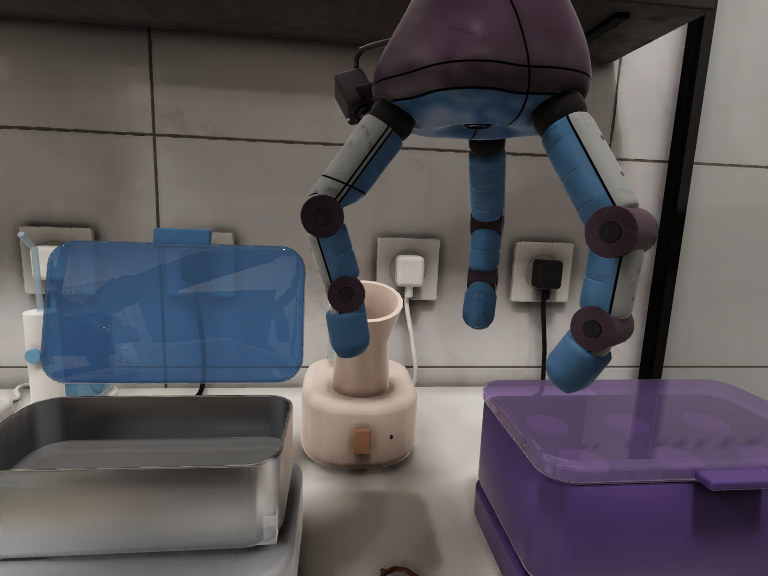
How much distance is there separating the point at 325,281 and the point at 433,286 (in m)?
0.439

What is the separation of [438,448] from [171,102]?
514mm

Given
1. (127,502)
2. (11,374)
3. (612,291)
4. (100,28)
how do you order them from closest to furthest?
(612,291) → (127,502) → (100,28) → (11,374)

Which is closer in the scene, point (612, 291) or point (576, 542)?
point (612, 291)

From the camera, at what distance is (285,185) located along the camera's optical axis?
0.589 metres

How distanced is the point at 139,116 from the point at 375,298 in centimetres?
38.2

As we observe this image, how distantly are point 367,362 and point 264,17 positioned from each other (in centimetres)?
38.9

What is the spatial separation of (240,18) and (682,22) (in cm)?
46.7

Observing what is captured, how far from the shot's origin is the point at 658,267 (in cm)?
64.9

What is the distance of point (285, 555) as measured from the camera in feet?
0.869

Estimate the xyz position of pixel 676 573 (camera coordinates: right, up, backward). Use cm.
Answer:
(17.5, -17.1, -27.3)

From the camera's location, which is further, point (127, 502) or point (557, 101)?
point (127, 502)

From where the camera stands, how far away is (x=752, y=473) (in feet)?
0.849

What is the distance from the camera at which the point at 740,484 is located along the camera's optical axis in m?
0.251

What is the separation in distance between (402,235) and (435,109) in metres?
0.445

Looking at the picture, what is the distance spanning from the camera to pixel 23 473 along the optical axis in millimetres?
243

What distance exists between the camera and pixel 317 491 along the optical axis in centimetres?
40.6

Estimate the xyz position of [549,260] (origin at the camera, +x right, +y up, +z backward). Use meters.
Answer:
(0.222, 0.037, -0.612)

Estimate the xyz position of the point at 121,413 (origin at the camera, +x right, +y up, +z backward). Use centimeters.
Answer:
(-19.6, -9.4, -34.1)

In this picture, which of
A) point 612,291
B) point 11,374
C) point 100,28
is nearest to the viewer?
point 612,291

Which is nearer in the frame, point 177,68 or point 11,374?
point 177,68

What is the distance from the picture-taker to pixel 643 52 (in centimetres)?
60.7

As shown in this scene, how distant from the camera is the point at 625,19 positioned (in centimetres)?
45.4
